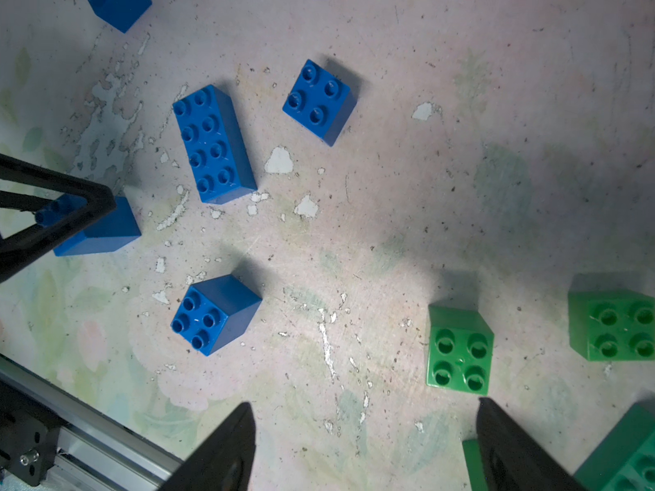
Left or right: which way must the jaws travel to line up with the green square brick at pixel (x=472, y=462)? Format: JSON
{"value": "right"}
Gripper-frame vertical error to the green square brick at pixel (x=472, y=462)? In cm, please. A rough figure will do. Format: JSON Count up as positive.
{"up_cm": -10}
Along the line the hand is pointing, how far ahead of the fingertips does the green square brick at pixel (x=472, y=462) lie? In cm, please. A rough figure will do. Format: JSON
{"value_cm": 4}
